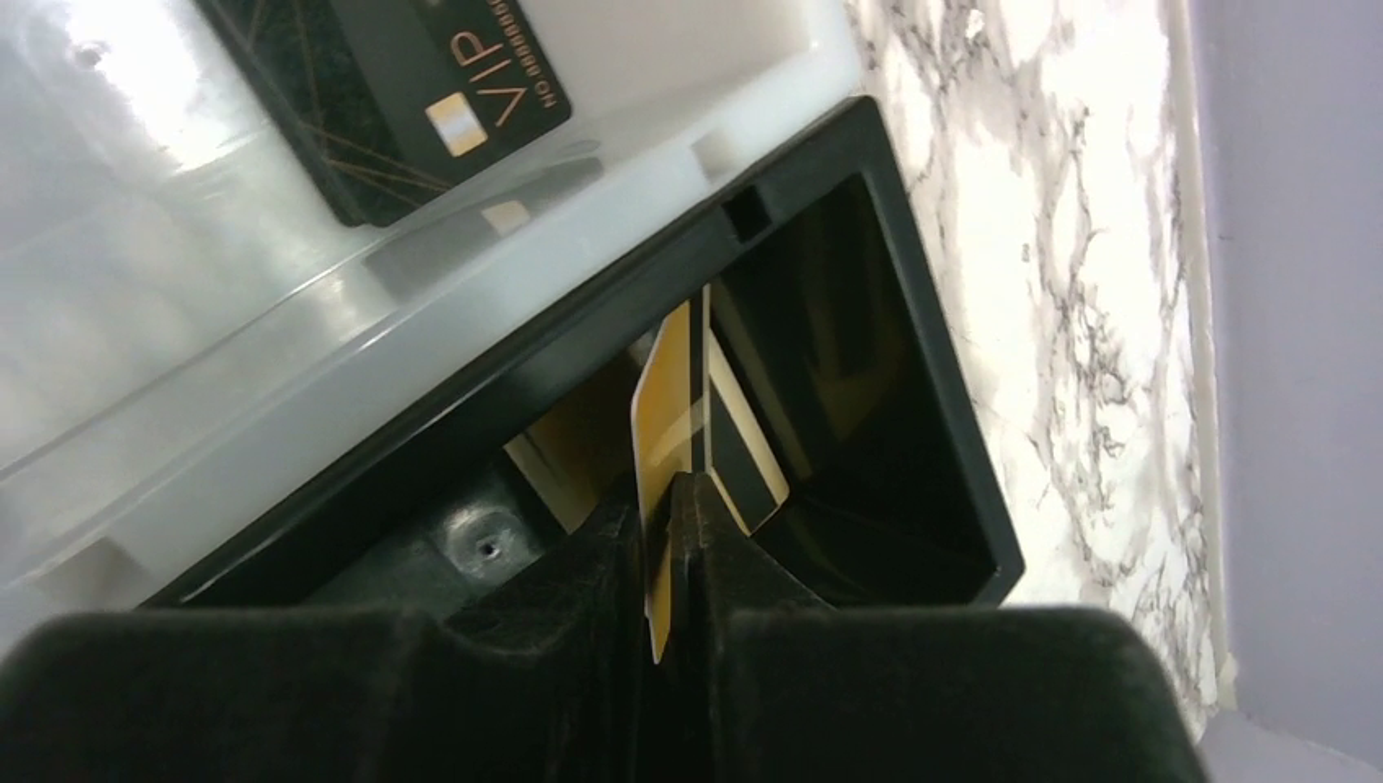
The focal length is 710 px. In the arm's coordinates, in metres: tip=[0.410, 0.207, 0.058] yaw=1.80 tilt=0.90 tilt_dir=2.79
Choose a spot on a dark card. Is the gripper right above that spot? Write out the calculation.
Dark card: pixel (405, 85)
Going straight down, the gripper lands at: (599, 456)
Gap right in the picture ≈ -0.039 m
Gap up in the picture ≈ 0.081 m
Picture right, in the arm's axes = (cos(yaw), sin(yaw)) = (cos(1.80), sin(1.80)) = (-0.227, 0.974)
Picture up, in the arm's axes = (-sin(yaw), cos(yaw)) = (-0.974, -0.227)
Move = gap right × picture right + gap up × picture up = -0.039 × (-0.227, 0.974) + 0.081 × (-0.974, -0.227) = (-0.070, -0.056) m
Goal = tip + move = (0.410, 0.207) + (-0.070, -0.056) = (0.340, 0.151) m
Length of the move = √((-0.070)² + (-0.056)²) = 0.090 m
Lined up (within 0.02 m)? 0.090 ≥ 0.02, so no
